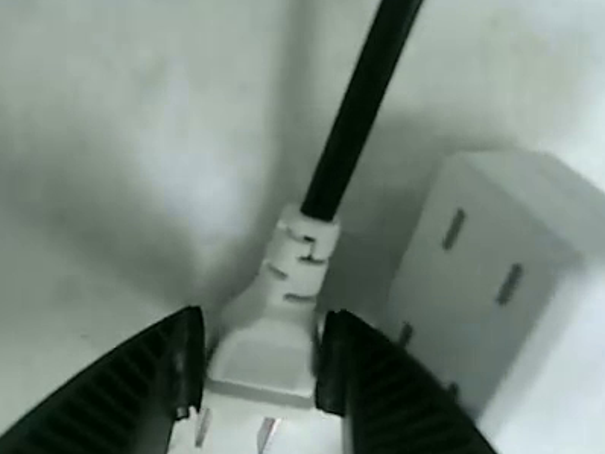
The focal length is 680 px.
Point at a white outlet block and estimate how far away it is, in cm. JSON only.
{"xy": [529, 281], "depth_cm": 7.8}
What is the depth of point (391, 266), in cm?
11.5
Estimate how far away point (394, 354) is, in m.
0.104
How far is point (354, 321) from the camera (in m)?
0.111
